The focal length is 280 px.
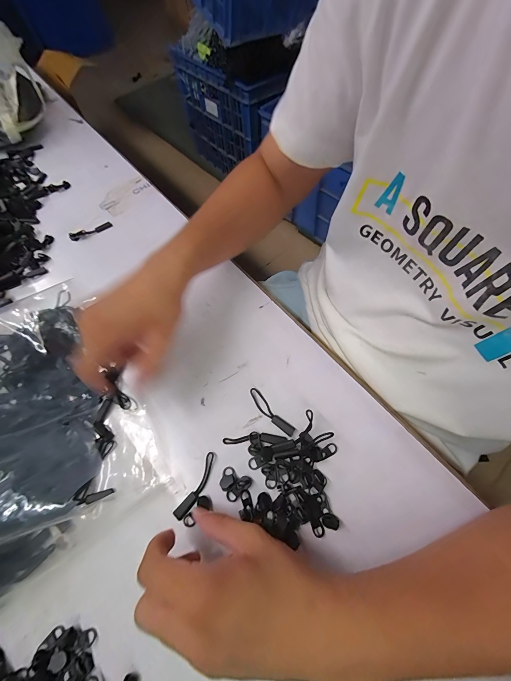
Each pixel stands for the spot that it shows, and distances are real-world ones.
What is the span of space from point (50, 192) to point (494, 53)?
22.18 inches

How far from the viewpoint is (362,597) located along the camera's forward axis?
16.4 cm

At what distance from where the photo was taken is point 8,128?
0.464 m

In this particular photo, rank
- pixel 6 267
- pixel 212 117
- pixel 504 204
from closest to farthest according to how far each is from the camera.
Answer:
pixel 504 204 → pixel 6 267 → pixel 212 117

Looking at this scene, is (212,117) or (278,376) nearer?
(278,376)

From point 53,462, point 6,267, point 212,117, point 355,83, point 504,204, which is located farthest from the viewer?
point 212,117

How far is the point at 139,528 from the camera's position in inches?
9.58

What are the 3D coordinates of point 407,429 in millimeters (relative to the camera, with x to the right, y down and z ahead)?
(146, 85, 265)

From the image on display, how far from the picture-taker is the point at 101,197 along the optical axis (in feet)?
1.440

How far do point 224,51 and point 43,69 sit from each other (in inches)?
41.39

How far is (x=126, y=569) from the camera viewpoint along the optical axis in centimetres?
23.2

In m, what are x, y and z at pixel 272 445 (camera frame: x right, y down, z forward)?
(0.016, 0.099, 0.261)

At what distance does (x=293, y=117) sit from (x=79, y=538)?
430mm

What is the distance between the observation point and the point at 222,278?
1.094ft

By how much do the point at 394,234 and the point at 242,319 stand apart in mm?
180

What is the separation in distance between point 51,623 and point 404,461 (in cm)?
32.1

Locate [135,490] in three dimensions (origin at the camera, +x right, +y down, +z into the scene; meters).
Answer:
(-0.112, 0.140, 0.257)

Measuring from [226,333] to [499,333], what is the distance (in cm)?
25.6

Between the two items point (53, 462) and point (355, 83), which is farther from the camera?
point (53, 462)

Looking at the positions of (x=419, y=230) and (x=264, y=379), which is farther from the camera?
(x=264, y=379)

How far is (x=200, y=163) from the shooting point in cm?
200.6

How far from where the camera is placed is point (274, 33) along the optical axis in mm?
1064

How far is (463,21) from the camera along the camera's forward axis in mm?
148
